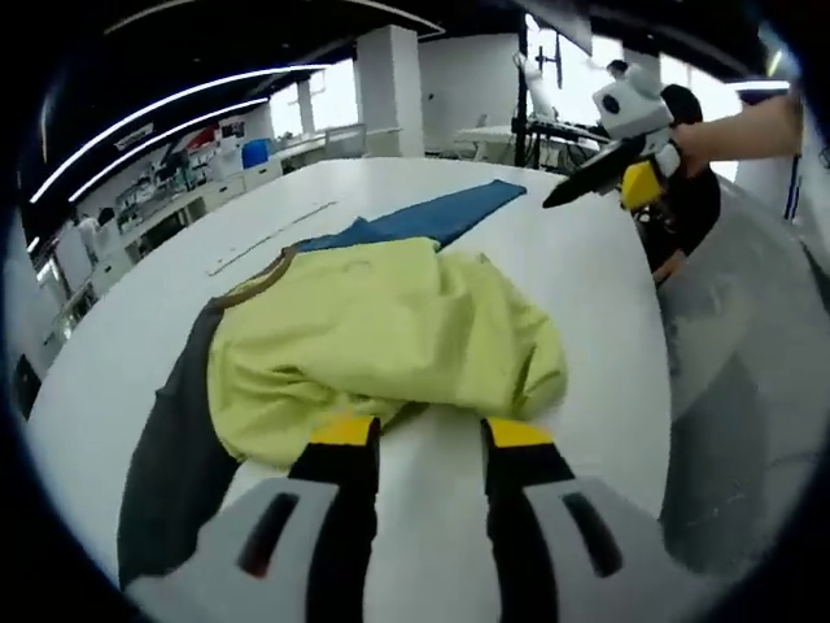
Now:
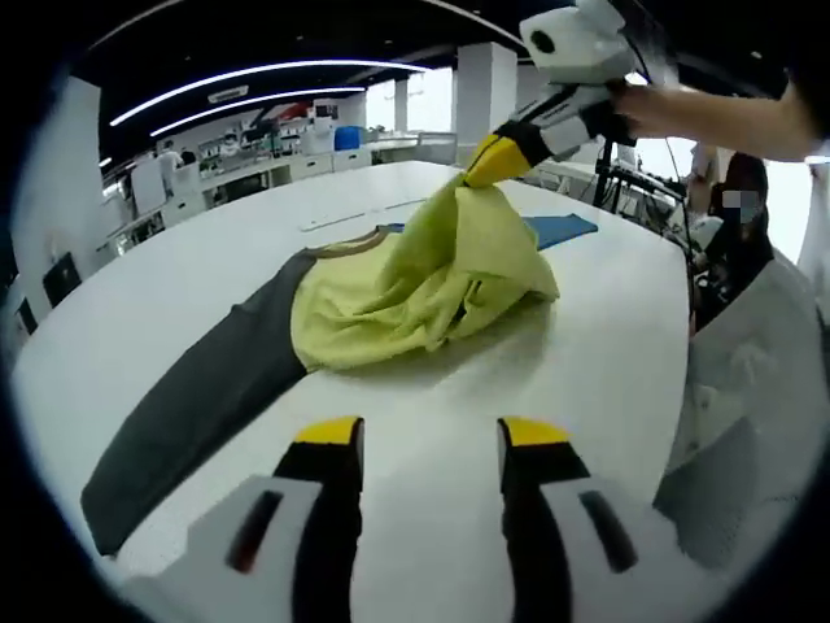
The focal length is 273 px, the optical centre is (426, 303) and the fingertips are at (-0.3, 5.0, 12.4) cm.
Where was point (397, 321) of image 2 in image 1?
[323, 380]
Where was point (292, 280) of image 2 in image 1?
[202, 346]
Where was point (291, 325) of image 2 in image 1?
[209, 406]
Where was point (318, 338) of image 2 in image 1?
[240, 417]
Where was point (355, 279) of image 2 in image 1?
[270, 327]
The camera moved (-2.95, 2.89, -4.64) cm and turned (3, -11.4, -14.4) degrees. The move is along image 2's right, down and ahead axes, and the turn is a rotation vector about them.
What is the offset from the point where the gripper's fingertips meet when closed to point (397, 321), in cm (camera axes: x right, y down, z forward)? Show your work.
Match in image 1: (323, 380)
Lens distortion: small
Corrected for the turn = (323, 380) rotated by (-3, 11.4, 14.4) degrees = (363, 370)
Parallax in y = 370 − 321 = 49 px
Pixels from centre = 370 − 303 = 67 px
Depth = (focal length × move down − pixels from centre × move ahead) ÷ parallax = (273 × 2.89 − 67 × (-4.64)) ÷ 49 = (788.97 − (-310.88)) ÷ 49 = 1099.85 ÷ 49 = 22.4 cm
Right of the camera = (x − centre x) × depth ÷ focal length = (397 − 426) × 22.4 ÷ 273 = -2.4 cm
Down from the camera = (y − centre y) × depth ÷ focal length = (321 − 303) × 22.4 ÷ 273 = 1.5 cm
From the fingertips = (right, down, depth) − fingertips = (-2.4, 1.5, 22.4) − (-0.3, 5.0, 12.4) = (-2.1, -3.5, 10.0) cm
Between the fingers? no
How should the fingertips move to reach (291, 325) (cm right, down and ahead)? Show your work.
Match in image 1: (209, 406)
Lens distortion: too large to triangulate
Depth by eye ≈ 23.5 cm
Right of the camera ≈ -12.8 cm
Down from the camera ≈ 2.0 cm
From the fingertips = (right, down, depth) − fingertips = (-12.8, 2.0, 23.5) − (-0.3, 5.0, 12.4) = (-12.5, -3.0, 11.1) cm
Between the fingers? no
